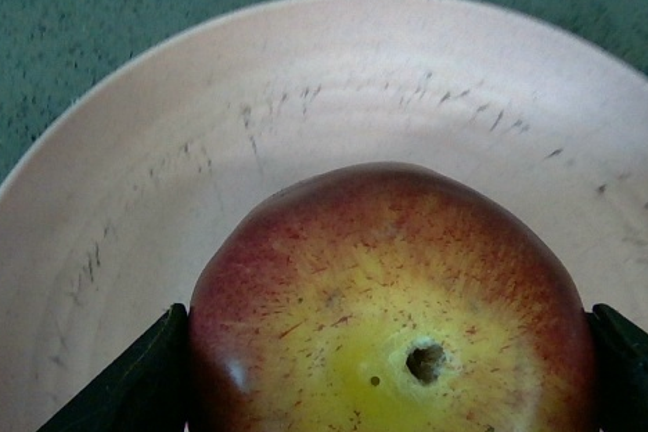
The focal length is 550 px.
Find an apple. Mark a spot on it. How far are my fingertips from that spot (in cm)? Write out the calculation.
Where the fingertips would meet: at (381, 326), depth ≈ 10.2 cm
Apple: at (393, 357), depth ≈ 7.7 cm
Forward = object depth − fingertip depth = 7.7 − 10.2 = -2.5 cm
Right of the fingertips ≈ 0.0 cm
Down from the fingertips ≈ -0.1 cm
Straight-line distance = √(forward² + right² + down²) = √((-2.5)² + 0.0² + (-0.1)²) = 2.5 cm
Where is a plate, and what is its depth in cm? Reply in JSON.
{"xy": [273, 94], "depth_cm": 18.7}
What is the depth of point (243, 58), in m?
0.182
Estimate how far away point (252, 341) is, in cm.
8.1
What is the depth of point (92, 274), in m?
0.163
